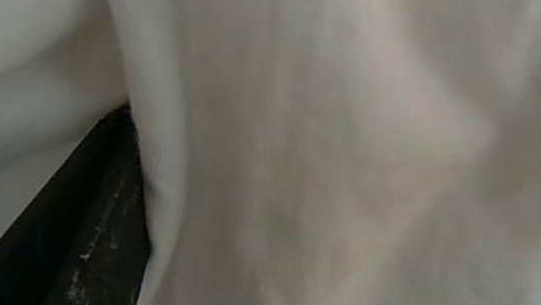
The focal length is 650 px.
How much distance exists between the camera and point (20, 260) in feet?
0.290

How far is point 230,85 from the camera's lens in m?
0.114

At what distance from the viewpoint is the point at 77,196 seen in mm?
99

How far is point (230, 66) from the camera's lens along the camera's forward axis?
0.112 meters

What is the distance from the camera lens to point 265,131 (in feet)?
0.384

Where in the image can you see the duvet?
(394, 90)

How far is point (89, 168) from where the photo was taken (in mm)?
100
